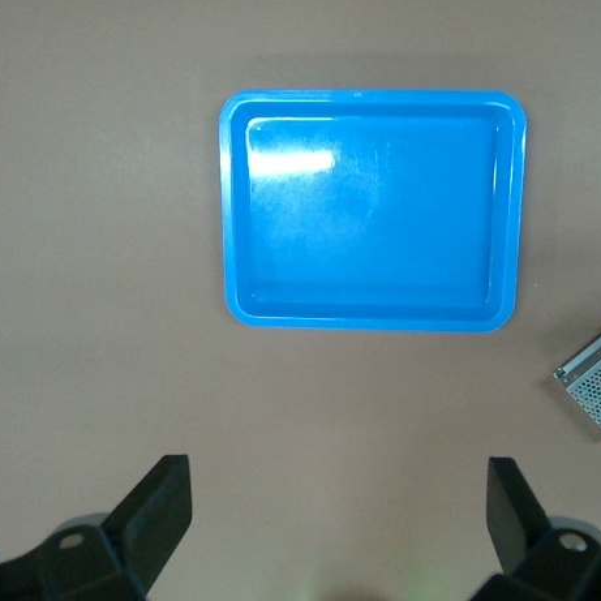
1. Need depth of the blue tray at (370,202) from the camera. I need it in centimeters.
59.0 cm.
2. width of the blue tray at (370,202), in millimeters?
336 mm.
